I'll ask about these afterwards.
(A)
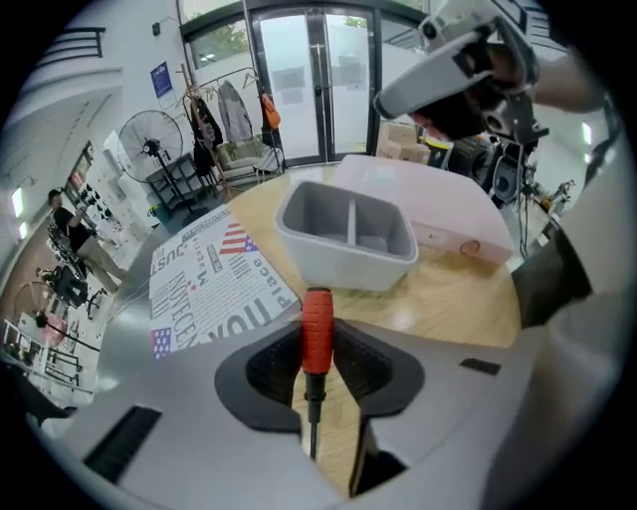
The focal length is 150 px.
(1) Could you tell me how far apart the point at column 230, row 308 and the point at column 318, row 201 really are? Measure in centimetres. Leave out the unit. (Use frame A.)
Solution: 15.6
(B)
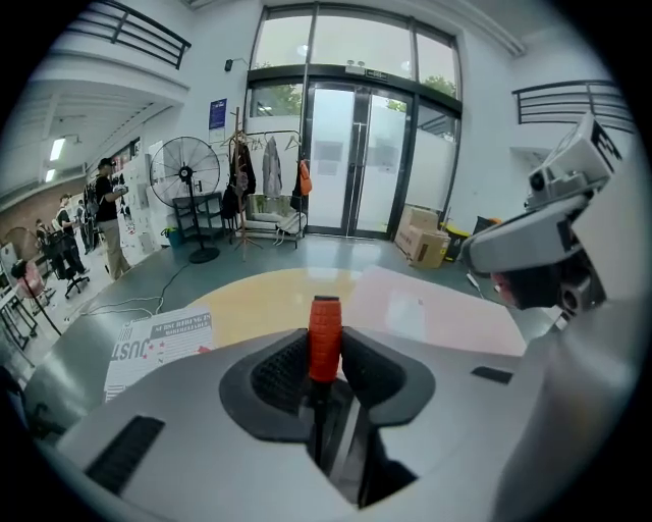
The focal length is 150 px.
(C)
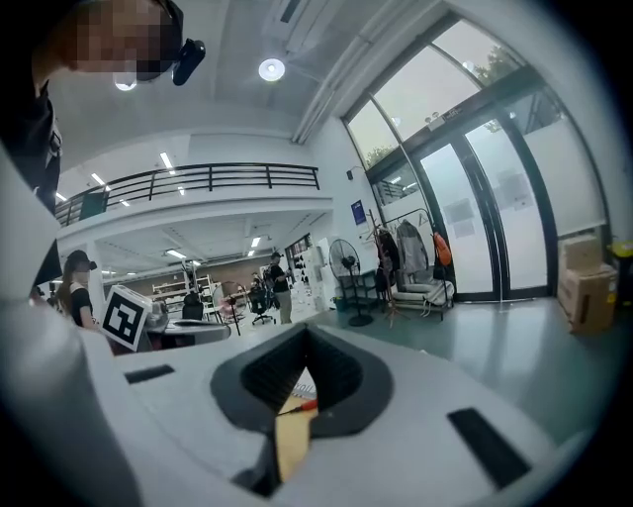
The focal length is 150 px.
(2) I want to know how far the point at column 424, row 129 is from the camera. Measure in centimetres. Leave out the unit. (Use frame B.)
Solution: 176.3
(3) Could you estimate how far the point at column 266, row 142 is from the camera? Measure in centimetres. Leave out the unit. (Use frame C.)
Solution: 332.5
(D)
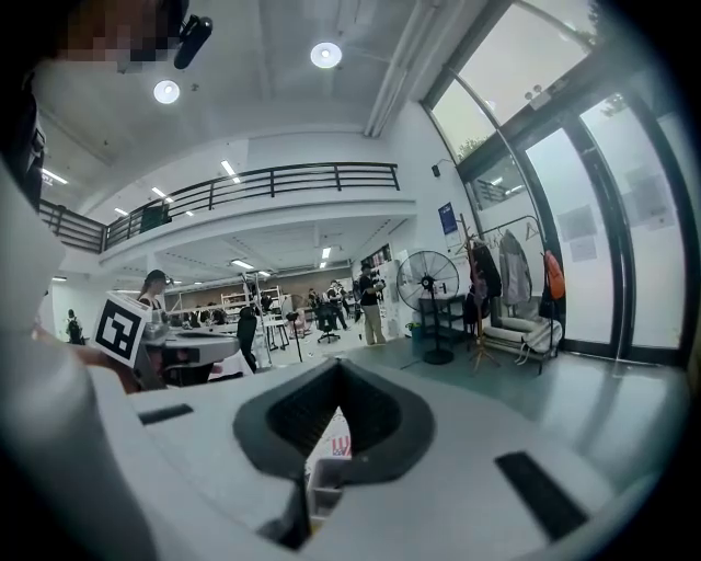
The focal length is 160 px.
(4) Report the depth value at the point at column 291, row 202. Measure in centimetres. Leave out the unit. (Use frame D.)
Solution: 248.6
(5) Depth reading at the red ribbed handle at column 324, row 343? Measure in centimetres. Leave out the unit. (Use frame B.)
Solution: 7.9
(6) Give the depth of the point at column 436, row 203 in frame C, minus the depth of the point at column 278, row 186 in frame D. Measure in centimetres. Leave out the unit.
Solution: -95.1
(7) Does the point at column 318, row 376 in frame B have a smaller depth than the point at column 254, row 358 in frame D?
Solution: yes
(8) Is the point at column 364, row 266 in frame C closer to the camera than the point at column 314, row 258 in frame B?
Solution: no
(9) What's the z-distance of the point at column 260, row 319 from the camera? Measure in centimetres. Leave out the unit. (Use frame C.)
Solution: 416.0
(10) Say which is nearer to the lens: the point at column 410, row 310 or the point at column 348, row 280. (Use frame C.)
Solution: point at column 410, row 310
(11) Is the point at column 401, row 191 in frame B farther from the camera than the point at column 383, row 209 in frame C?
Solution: no
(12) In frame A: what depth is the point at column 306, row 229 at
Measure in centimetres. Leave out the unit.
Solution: 19.5
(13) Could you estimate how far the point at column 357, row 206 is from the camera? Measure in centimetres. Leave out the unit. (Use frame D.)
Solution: 273.5
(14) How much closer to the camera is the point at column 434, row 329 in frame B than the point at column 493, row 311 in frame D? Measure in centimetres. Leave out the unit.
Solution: 173.7
